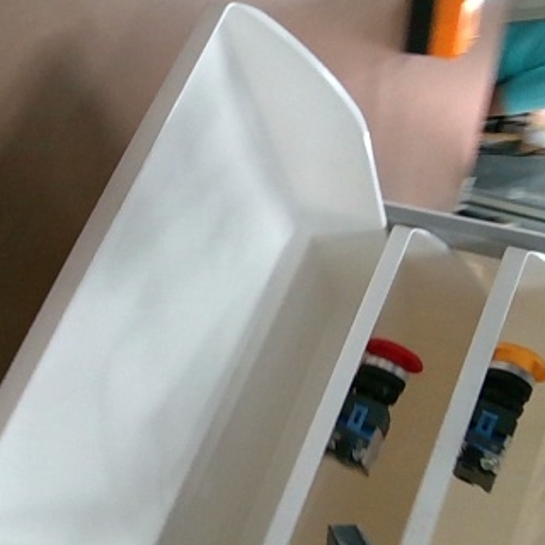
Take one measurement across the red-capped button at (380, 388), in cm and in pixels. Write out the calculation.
Physical size ~ 7.6 cm
Edges: (348, 461), (399, 345)
Size in pixels = sqrt((399 - 348)**2 + (461 - 345)**2) = 127 px
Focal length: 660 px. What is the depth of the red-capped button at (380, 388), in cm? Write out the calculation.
Distance from the camera = focal length * physical size / size in pixels = 660 * 7.6 / 127 = 39.5 cm
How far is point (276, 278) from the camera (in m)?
0.44
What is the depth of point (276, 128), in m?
0.38
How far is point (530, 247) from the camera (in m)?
0.39
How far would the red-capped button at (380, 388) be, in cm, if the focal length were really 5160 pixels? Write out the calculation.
Distance from the camera = focal length * physical size / size in pixels = 5160 * 7.6 / 127 = 308.8 cm
